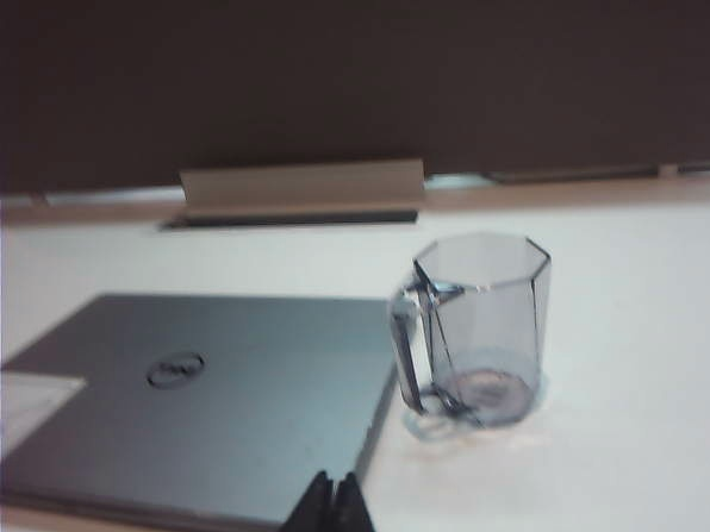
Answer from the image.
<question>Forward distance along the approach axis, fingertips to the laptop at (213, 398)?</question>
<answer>20.9 cm</answer>
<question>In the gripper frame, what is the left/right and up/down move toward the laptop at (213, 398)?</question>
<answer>left: 11.3 cm, then down: 17.6 cm</answer>
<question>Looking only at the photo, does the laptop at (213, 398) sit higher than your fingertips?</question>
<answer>yes</answer>
